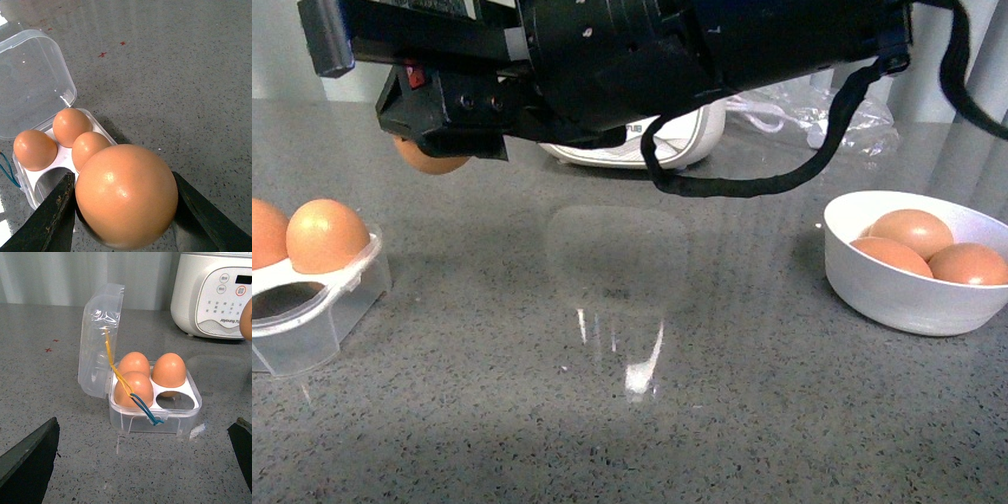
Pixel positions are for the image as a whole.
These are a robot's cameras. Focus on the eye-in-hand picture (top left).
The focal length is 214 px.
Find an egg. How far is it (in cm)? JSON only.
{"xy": [125, 195], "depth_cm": 7.3}
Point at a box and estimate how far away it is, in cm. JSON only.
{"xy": [42, 180], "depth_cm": 22.0}
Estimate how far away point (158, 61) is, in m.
0.339
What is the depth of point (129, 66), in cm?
35.2
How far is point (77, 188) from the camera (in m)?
0.084
